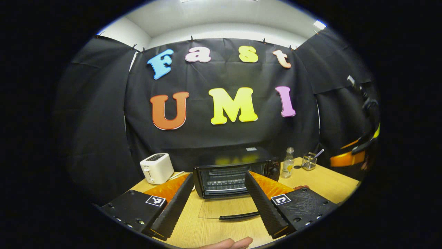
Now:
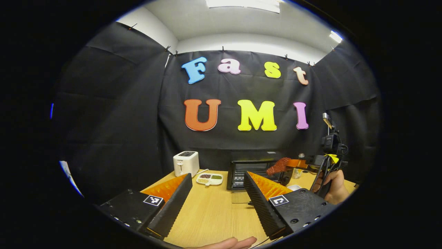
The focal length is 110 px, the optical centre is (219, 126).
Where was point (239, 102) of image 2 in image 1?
[211, 92]
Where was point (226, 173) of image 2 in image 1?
hidden
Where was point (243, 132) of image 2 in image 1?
[218, 126]
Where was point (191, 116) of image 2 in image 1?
[158, 113]
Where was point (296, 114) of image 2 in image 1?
[279, 100]
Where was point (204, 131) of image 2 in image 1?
[173, 129]
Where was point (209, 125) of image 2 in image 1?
[178, 122]
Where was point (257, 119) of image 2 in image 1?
[233, 109]
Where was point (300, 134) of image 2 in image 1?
[286, 122]
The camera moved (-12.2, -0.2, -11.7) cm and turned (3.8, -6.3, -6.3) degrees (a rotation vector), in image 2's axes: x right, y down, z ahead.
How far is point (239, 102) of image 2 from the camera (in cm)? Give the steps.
Match in image 1: (211, 92)
Lens distortion: too large to triangulate
Estimated depth ≈ 91.5 cm
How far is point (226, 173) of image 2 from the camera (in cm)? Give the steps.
Match in image 1: hidden, so can't triangulate
Estimated depth ≈ 71.5 cm
